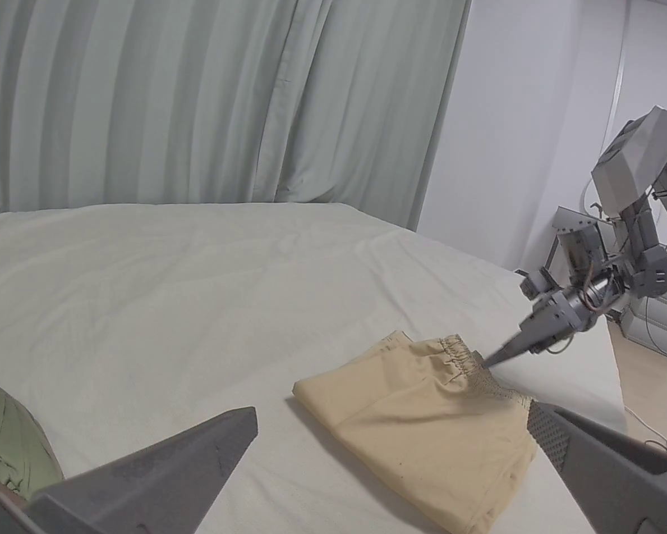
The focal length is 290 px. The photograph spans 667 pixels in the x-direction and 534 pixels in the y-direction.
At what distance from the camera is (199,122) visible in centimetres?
103.6

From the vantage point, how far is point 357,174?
1716 mm

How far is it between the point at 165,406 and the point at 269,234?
0.68 m

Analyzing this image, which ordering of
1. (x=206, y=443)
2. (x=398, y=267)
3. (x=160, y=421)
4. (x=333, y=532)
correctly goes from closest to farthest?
(x=206, y=443) → (x=333, y=532) → (x=160, y=421) → (x=398, y=267)

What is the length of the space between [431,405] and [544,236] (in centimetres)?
248.2

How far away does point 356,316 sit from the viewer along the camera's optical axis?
0.54 m

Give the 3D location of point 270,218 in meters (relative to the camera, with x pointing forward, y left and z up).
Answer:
(1.113, 0.244, 0.182)

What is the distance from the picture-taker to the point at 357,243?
99.3 centimetres

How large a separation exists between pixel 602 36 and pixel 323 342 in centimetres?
323.2

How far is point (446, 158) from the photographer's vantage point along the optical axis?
2.00 m

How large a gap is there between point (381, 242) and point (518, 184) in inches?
53.40

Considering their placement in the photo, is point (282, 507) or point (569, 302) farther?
point (569, 302)

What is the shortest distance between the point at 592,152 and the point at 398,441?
9.090ft

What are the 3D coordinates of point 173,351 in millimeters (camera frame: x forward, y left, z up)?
(367, 217, -110)

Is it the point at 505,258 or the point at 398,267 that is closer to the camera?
the point at 398,267

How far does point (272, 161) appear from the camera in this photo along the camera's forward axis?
130.9cm

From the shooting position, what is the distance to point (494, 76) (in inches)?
64.57

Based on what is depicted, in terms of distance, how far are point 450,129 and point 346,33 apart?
3.614 ft

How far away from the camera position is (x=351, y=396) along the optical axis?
1.027 feet

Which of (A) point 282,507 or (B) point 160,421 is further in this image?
(B) point 160,421

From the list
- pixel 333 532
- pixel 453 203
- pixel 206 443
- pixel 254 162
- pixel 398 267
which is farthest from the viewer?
pixel 453 203

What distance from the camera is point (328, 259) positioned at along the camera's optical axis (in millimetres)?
796

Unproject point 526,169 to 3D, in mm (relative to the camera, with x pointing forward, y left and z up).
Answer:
(1663, -1302, 680)
